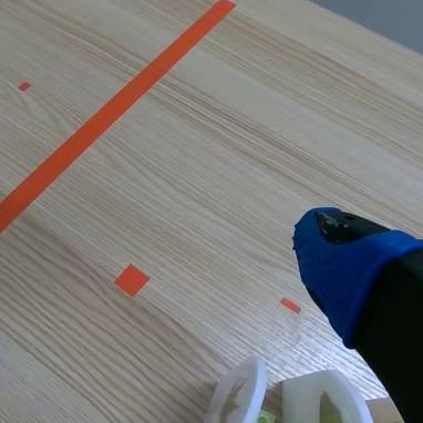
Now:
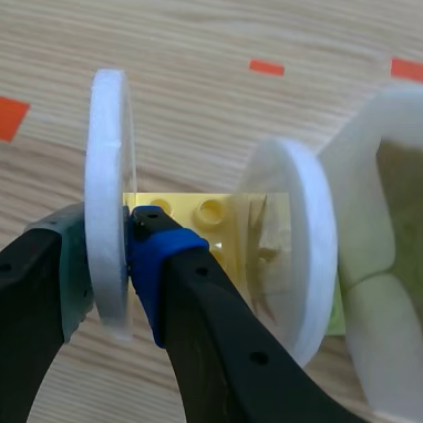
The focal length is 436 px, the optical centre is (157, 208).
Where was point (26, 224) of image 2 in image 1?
[128, 351]
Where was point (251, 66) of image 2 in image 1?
[282, 301]
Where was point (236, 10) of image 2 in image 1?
[283, 262]
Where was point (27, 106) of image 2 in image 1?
[147, 278]
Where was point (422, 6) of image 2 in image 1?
hidden
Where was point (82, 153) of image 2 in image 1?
[170, 319]
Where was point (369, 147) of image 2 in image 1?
[320, 392]
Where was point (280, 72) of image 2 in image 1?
[297, 311]
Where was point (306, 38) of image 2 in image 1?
hidden
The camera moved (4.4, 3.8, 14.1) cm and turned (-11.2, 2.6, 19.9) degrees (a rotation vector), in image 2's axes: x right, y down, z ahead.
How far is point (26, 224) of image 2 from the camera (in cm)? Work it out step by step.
In image 1: (128, 351)
Lens distortion: small
Without the rotation = (128, 351) rotated by (11.2, -2.6, -19.9) degrees = (144, 268)
Disparity in x = 144 - 26 = 118 px
Pixels from centre = 144 - 157 = -13 px
Depth = (focal length × move right - pixels from centre × move ahead) / disparity = (436 × 4.4 - (-13) × 14.1) / 118 = (1918.4 - (-183.3)) / 118 = 2101.7 / 118 = 17.8 cm
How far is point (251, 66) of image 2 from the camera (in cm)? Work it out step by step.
In image 1: (282, 301)
Lens distortion: small
Without the rotation = (282, 301) rotated by (11.2, -2.6, -19.9) degrees = (269, 172)
Disparity in y = 172 - 66 = 106 px
Pixels from centre = 172 - 208 = -36 px
Depth = (focal length × move down - pixels from centre × move ahead) / disparity = (436 × 3.8 - (-36) × 14.1) / 106 = (1656.8 - (-507.6)) / 106 = 2164.4 / 106 = 20.4 cm
